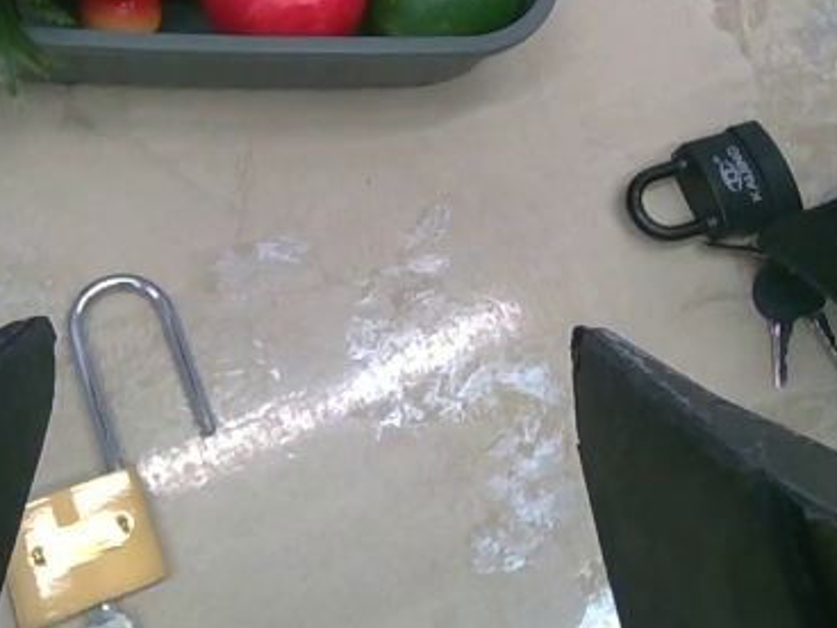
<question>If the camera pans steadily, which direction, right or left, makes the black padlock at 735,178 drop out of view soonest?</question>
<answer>Left.</answer>
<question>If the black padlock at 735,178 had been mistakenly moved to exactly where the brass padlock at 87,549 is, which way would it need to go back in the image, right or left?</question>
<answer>Right.</answer>
